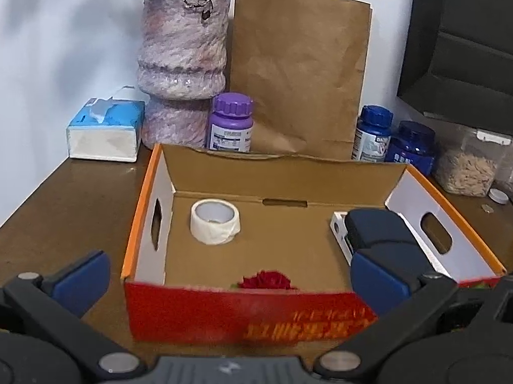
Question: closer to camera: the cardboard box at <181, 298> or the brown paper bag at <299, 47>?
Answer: cardboard box

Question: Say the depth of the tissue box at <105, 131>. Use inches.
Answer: 20.2

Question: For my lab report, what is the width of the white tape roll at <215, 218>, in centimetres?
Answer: 5.2

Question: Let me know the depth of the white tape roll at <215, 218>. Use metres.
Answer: 0.417

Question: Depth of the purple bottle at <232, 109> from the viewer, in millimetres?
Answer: 521

